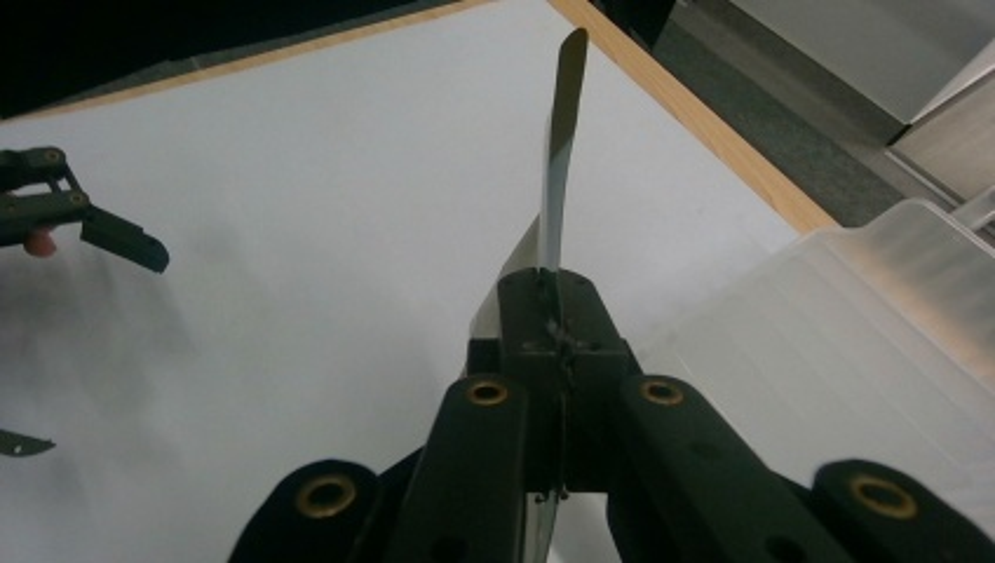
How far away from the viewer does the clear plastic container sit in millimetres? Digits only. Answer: 336
